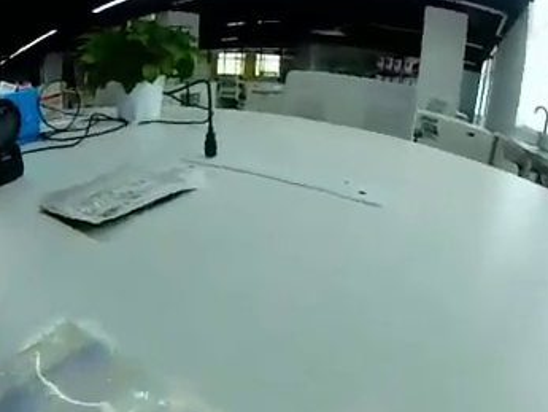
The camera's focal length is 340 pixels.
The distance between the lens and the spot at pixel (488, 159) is 88.1 inches.
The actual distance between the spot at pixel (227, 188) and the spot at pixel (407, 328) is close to 9.8 inches.
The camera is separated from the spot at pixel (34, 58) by 186.8 inches.
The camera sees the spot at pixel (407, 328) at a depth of 7.0 inches.
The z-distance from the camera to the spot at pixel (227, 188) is 14.6 inches.
